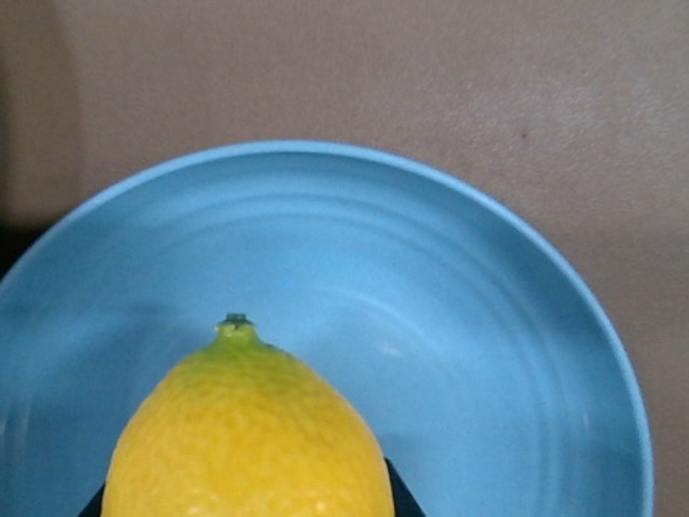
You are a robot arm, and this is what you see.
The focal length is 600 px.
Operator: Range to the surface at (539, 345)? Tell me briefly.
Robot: Around 17.8cm.
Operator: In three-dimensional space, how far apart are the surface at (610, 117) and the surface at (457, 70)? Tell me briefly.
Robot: approx 4.8cm
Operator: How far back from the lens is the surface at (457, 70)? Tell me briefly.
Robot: Estimated at 18.0cm.
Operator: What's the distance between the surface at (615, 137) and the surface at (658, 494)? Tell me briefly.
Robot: It comes to 11.4cm.
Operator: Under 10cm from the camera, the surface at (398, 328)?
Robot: no
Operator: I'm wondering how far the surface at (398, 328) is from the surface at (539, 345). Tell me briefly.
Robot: My estimate is 4.1cm.
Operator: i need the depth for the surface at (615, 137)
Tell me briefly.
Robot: 18.5cm.
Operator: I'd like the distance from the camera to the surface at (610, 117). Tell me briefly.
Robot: Maybe 18.4cm.
